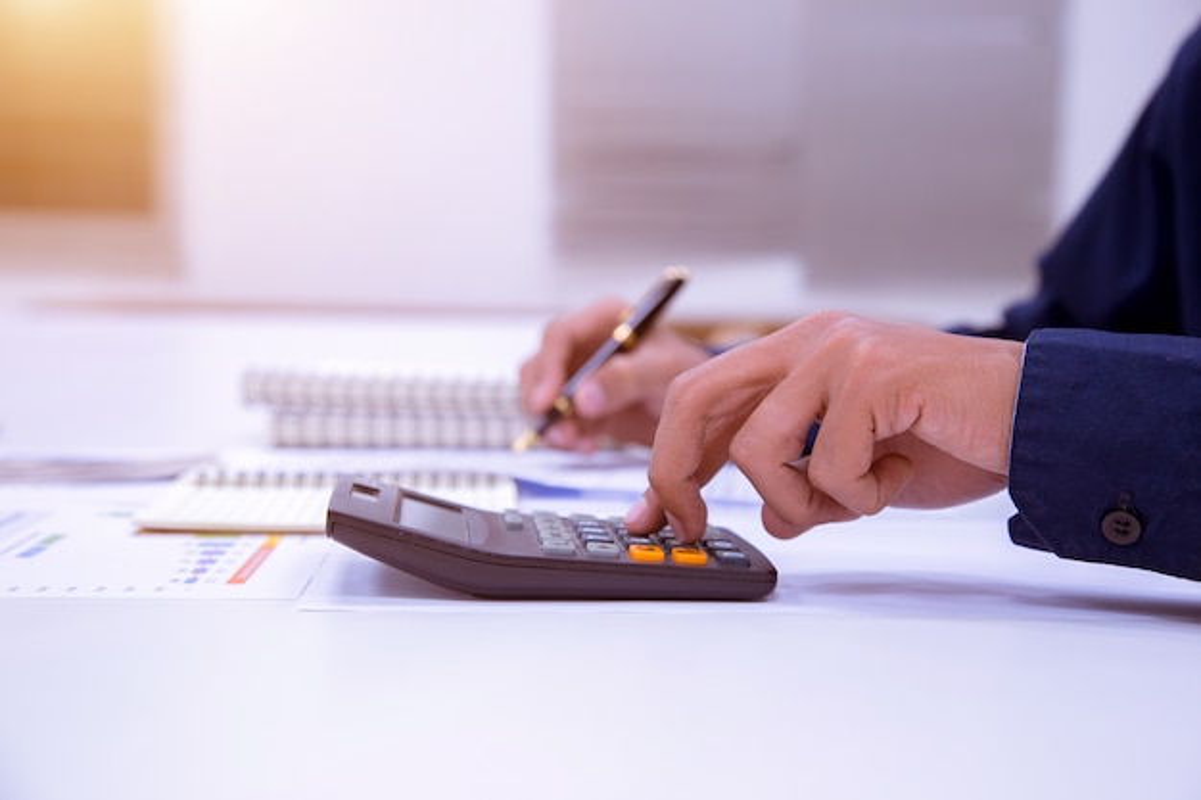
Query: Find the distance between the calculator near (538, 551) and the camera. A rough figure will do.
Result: approximately 52 cm
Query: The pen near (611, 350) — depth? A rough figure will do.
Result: approximately 84 cm
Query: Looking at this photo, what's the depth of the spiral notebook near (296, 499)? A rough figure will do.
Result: approximately 63 cm
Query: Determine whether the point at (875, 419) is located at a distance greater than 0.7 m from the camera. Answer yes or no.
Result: no
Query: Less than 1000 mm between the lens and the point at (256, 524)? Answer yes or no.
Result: yes
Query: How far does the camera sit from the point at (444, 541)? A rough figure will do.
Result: approximately 51 cm
